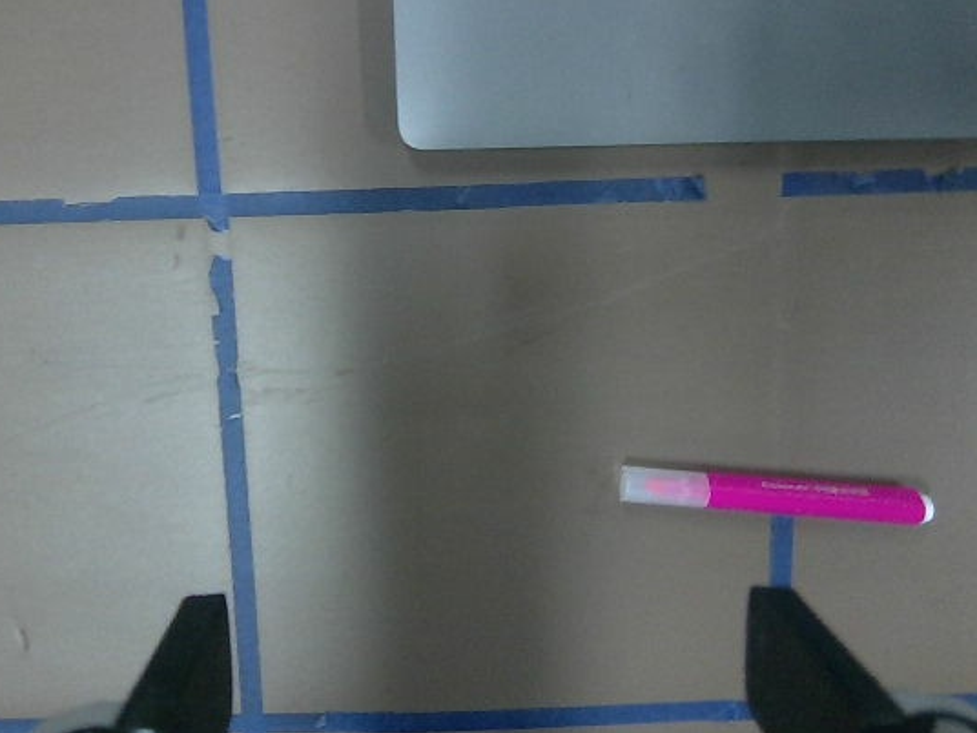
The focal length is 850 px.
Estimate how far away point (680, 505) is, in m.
0.36
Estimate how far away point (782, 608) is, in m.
0.13
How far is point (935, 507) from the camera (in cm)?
37.2
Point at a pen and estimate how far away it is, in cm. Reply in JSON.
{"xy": [775, 496], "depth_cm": 36.3}
